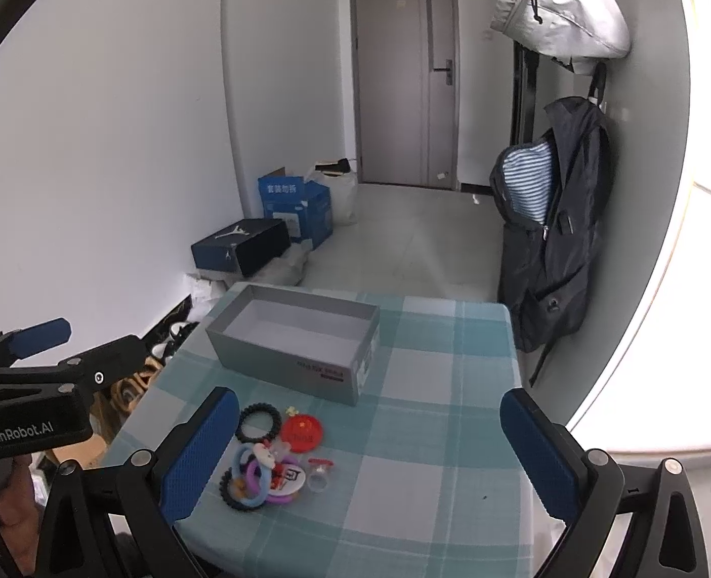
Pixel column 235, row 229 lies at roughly 1.2 metres from the camera.
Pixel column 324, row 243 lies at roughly 1.6 metres from the camera.
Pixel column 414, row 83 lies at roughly 2.0 metres from the camera.
